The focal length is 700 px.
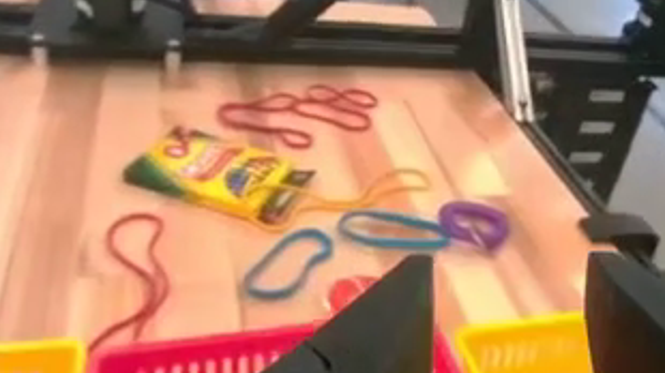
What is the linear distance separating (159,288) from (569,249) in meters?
0.278

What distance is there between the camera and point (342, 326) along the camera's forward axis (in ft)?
0.261

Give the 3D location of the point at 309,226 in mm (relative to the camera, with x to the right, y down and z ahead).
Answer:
(-13, 27, 485)

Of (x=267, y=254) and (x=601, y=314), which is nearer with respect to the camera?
(x=601, y=314)

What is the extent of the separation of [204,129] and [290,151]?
0.072m

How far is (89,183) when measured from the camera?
0.506m

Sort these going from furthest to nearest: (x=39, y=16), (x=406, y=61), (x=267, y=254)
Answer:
(x=406, y=61), (x=39, y=16), (x=267, y=254)

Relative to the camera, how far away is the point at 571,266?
1.554 feet

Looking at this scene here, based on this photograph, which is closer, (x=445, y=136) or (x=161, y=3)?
(x=445, y=136)

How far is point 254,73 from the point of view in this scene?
0.675 metres

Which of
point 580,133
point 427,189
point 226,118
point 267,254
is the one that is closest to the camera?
point 267,254

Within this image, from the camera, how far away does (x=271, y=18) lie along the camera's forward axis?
692 mm

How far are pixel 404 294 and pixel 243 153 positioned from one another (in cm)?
45.6

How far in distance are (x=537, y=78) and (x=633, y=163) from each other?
5.766ft

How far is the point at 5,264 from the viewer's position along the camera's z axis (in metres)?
0.433

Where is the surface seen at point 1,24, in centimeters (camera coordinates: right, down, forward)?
(-29.0, -14.5, 67.1)

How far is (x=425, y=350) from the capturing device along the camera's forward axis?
89 millimetres

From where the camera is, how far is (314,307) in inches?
16.55

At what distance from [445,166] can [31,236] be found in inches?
11.77

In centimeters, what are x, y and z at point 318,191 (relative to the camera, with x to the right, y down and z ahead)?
(-0.8, 0.4, 52.3)

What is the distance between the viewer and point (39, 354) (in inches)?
12.18

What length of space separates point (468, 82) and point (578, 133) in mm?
181

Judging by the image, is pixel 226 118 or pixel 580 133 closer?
pixel 226 118
